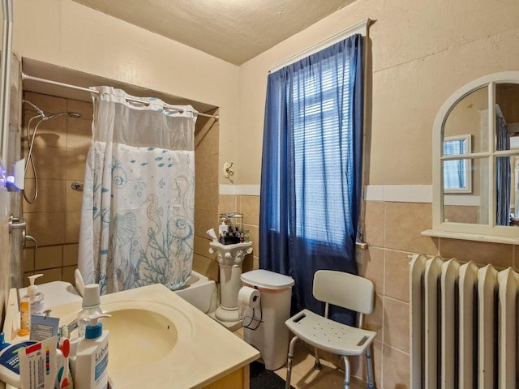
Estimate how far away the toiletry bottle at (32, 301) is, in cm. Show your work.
Edge pixels: (31, 275), (28, 334)
Physical size: about 16.9 cm
Apparent size = sqrt((31 - 28)^2 + (334 - 275)^2) = 59 px
Focal length: about 260 px
Depth = focal length * physical size / apparent size = 260 * 16.9 / 59 = 74.5 cm
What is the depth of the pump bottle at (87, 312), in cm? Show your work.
Edge pixels: (94, 283), (82, 337)
Physical size: about 14.1 cm
Apparent size = sqrt((94 - 82)^2 + (337 - 283)^2) = 55 px
Depth = focal length * physical size / apparent size = 260 * 14.1 / 55 = 66.7 cm
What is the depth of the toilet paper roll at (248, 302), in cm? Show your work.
Edge pixels: (242, 286), (242, 319)
Physical size: about 21.3 cm
Apparent size = 319 - 286 = 33 px
Depth = focal length * physical size / apparent size = 260 * 21.3 / 33 = 167.8 cm
